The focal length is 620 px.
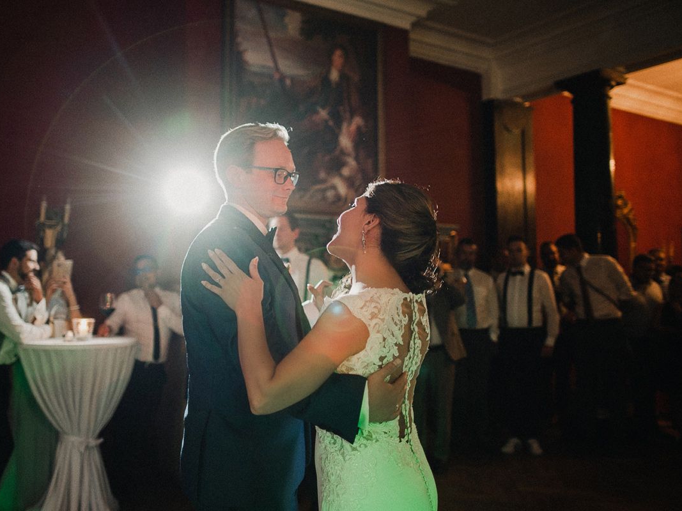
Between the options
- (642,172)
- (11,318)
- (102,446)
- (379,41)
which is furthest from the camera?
(642,172)

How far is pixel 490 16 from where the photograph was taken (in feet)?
22.0

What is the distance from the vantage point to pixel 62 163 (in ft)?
16.5

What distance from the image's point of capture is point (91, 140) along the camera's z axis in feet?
16.9

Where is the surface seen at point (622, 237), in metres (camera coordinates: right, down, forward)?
(4.31, -0.28, 9.37)

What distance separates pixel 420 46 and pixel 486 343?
363cm

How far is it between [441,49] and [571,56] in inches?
57.1

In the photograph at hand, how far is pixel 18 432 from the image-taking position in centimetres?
370

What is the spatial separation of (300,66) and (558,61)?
328cm

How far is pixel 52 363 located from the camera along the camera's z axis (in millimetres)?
3422

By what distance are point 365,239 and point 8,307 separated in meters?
2.74

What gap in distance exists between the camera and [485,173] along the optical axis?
753 cm

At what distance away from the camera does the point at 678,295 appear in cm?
532

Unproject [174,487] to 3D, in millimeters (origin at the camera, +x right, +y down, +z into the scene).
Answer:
(-1118, 1554, 4191)

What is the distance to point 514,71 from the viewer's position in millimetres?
7478

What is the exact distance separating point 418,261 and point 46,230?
3.95 meters

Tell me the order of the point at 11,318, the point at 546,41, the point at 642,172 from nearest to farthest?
1. the point at 11,318
2. the point at 546,41
3. the point at 642,172

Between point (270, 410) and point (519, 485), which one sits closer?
point (270, 410)

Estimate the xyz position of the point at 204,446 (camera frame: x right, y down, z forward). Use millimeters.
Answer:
(-329, 461, 1504)

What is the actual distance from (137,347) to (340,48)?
3344 millimetres

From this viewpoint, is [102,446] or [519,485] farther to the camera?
[102,446]

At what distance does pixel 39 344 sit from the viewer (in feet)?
11.1
